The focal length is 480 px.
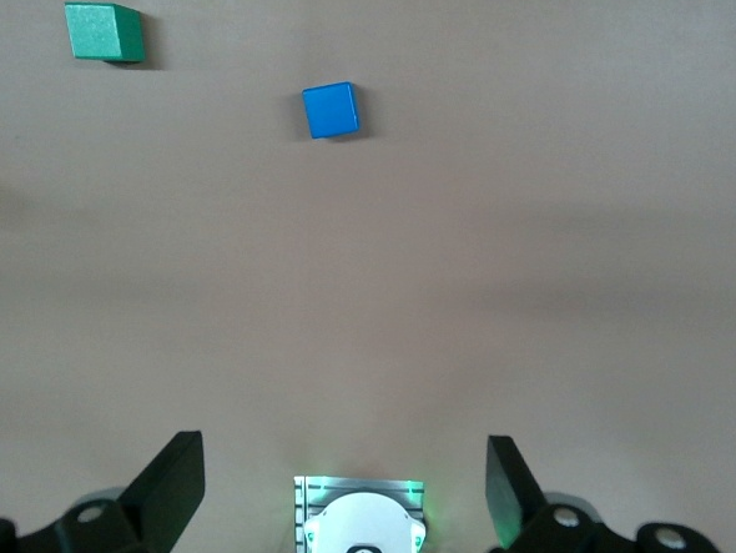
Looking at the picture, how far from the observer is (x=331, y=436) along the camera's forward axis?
2.292 feet

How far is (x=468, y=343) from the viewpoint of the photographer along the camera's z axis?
638 mm

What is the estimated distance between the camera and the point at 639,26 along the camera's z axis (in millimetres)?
497

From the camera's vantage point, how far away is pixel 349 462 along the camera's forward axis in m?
0.71

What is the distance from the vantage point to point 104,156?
0.56m

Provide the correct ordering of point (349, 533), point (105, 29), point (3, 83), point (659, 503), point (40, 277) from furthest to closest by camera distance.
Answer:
point (659, 503) > point (349, 533) > point (40, 277) > point (3, 83) > point (105, 29)

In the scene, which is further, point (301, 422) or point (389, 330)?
point (301, 422)

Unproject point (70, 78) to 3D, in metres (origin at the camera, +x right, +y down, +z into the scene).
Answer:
(-0.328, -0.219, 0.535)

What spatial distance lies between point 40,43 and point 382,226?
1.381ft

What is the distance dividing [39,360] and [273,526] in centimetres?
42.1

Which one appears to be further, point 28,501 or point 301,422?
point 28,501

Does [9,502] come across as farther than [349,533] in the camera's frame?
Yes

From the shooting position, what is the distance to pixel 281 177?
567 mm

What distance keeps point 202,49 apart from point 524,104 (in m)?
0.36

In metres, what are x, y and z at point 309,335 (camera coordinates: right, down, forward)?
(-0.076, 0.077, 0.640)

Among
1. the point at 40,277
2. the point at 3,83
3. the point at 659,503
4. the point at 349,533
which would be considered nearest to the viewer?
the point at 3,83

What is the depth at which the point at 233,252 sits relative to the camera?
0.60 metres

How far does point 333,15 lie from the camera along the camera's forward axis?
1.652 ft

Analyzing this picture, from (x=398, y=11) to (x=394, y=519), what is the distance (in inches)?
26.08

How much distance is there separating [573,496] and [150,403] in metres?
0.64

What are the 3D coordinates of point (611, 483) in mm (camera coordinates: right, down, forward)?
(369, 313, 716)

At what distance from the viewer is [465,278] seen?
0.60 metres

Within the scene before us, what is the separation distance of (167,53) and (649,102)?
53.3 cm
